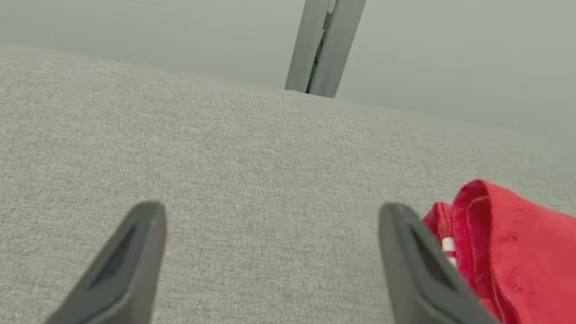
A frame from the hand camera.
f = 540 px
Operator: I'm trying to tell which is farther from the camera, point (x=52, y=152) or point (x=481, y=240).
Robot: point (x=52, y=152)
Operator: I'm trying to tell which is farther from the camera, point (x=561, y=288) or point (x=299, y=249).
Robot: point (x=299, y=249)
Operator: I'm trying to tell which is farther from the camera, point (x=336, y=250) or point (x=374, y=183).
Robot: point (x=374, y=183)
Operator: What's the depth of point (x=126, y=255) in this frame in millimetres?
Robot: 87 mm
